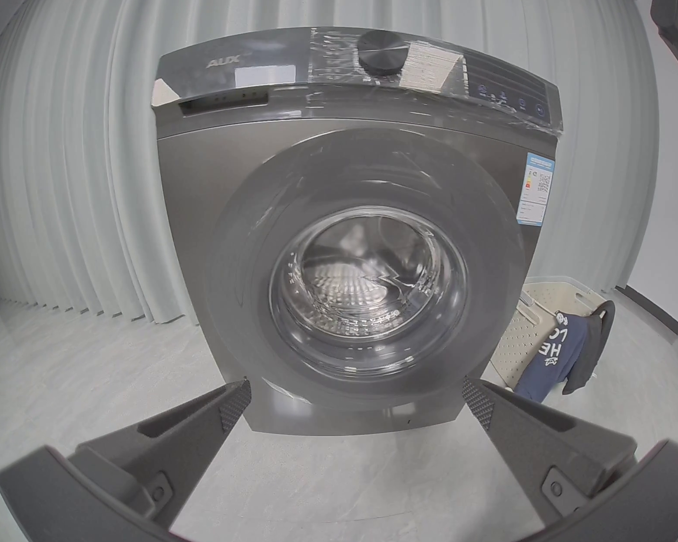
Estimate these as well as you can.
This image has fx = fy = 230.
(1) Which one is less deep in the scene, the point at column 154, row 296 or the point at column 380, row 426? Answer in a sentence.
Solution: That would be the point at column 380, row 426.
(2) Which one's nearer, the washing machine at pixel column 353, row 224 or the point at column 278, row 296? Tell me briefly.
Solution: Should be the washing machine at pixel column 353, row 224.
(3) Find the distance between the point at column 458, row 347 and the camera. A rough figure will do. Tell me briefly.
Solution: Estimated at 348 mm.
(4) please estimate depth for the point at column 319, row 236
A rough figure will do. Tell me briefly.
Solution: Looks like 304 mm.
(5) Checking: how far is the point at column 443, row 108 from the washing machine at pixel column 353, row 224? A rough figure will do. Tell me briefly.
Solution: Straight line: 186 mm.
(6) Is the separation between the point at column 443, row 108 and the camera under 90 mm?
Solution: no
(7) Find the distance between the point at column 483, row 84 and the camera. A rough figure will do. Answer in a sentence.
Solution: The depth is 198 mm.
